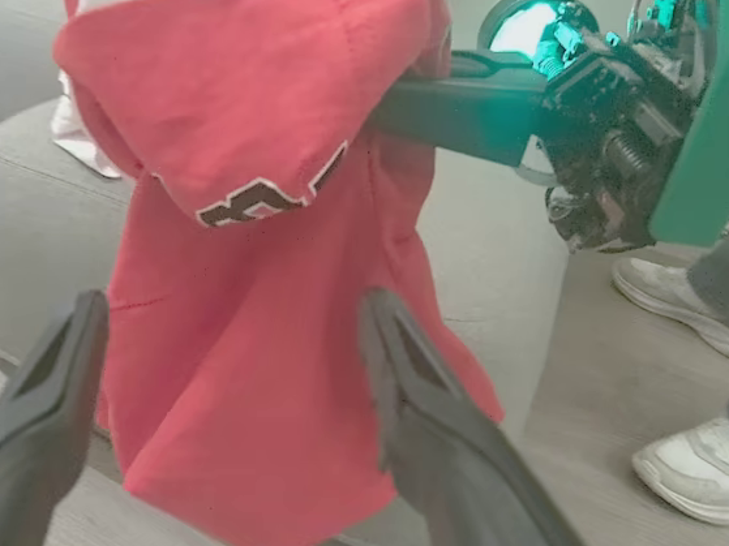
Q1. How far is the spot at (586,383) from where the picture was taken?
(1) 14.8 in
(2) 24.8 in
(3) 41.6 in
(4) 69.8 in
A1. 3

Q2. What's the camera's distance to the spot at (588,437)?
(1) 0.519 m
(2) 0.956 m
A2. 2

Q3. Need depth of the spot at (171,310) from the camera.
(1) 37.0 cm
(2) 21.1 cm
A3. 2

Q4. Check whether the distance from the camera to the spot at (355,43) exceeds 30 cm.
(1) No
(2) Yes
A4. 1

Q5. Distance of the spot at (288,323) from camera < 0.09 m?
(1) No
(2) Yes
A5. 1

